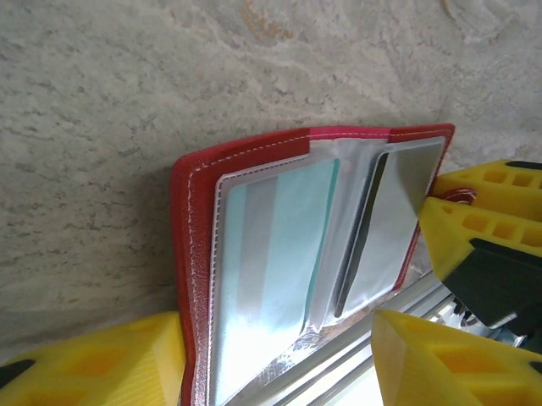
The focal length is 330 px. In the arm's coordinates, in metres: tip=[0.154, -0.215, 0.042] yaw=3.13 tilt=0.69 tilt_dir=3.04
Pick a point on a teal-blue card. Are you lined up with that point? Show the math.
Teal-blue card: pixel (279, 245)
Spot straight below the gripper: (237, 287)
Gap right in the image ≈ 0.019 m
Gap up in the image ≈ 0.007 m
Image right, in the arm's axes = (cos(yaw), sin(yaw)) = (cos(3.13), sin(3.13)) = (-1.000, 0.012)
Image up, in the arm's axes = (-sin(yaw), cos(yaw)) = (-0.012, -1.000)
Move = gap right × image right + gap up × image up = 0.019 × (-1.000, 0.012) + 0.007 × (-0.012, -1.000) = (-0.019, -0.007) m
Target = tip + move = (0.154, -0.215) + (-0.019, -0.007) = (0.135, -0.222) m
Distance to move = √((-0.019)² + (-0.007)²) = 0.02025 m
Lined up (within 0.02 m)? 0.02025 ≥ 0.02, so no
